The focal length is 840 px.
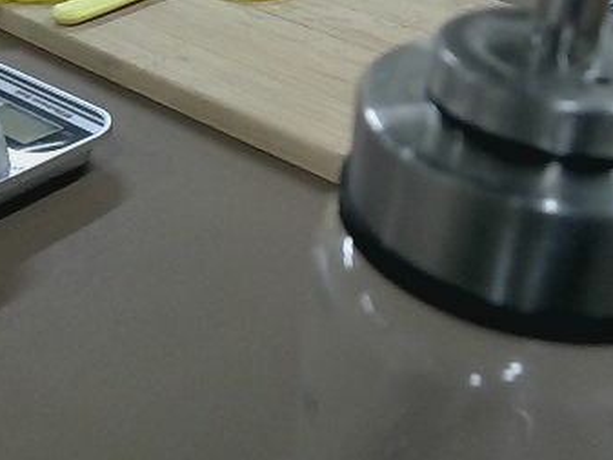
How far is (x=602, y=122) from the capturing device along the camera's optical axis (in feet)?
0.30

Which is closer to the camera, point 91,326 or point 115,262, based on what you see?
point 91,326

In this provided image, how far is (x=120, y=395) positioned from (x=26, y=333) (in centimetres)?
4.8

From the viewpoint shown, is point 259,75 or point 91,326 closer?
point 91,326

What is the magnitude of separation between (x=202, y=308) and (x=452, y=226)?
230 mm

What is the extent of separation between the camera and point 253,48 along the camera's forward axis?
477 mm

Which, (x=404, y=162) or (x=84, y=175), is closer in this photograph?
(x=404, y=162)

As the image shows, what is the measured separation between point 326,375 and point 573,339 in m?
0.04

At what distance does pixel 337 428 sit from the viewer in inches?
5.22

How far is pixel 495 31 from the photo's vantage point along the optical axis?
0.10 m

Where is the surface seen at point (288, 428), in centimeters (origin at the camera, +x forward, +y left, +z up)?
(27.4, 0.6, -6.3)

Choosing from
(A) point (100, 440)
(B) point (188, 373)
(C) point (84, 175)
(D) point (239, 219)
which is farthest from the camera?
(C) point (84, 175)

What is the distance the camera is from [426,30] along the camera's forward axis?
510mm

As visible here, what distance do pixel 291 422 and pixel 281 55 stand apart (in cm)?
25.3

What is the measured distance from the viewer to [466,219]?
97mm

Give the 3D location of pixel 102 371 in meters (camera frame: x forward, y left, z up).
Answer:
(0.292, 0.069, -0.048)

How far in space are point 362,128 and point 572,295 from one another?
1.28 inches

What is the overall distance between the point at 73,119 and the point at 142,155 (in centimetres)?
3.7

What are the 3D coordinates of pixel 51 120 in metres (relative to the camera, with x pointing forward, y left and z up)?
(0.390, 0.117, 0.051)

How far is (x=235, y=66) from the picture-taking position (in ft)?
1.50

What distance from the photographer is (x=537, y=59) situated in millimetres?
100

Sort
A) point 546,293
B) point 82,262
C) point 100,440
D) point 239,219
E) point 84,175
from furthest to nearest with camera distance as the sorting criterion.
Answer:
point 84,175 > point 239,219 > point 82,262 > point 100,440 > point 546,293

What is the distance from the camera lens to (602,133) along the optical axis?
9.2 cm
